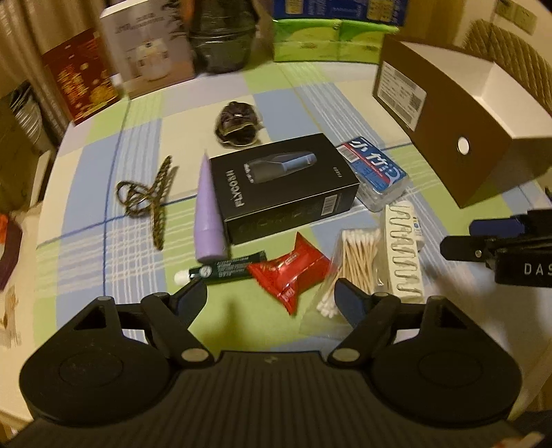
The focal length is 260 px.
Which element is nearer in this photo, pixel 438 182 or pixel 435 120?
pixel 435 120

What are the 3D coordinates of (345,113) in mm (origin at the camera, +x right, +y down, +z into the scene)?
(108, -153, 340)

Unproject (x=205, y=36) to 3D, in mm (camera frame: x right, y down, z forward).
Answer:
(-108, -303, 335)

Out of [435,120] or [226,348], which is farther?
[435,120]

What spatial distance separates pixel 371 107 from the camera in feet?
1.155

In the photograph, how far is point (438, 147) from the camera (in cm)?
26.1

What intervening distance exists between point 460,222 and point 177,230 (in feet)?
1.026

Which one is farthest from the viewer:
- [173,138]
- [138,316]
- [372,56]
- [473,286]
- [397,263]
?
[372,56]

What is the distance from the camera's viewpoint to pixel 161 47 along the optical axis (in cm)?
33.2

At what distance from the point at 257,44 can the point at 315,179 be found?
45.1cm

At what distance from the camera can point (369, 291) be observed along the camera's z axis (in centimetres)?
17.6

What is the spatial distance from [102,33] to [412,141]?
0.513m

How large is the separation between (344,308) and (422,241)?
130 mm

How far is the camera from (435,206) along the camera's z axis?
0.253 meters

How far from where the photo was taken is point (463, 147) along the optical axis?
8.64 inches

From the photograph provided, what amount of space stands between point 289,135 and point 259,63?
0.232 m

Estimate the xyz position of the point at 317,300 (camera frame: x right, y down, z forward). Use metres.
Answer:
(0.037, 0.065, 0.197)

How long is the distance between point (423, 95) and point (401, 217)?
18.4 centimetres

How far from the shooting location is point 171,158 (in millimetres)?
273

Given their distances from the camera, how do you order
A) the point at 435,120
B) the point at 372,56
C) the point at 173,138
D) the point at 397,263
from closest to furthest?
the point at 397,263 → the point at 435,120 → the point at 173,138 → the point at 372,56

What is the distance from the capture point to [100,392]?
0.039 metres

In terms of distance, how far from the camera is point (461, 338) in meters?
0.055

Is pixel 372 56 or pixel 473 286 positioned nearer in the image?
pixel 473 286
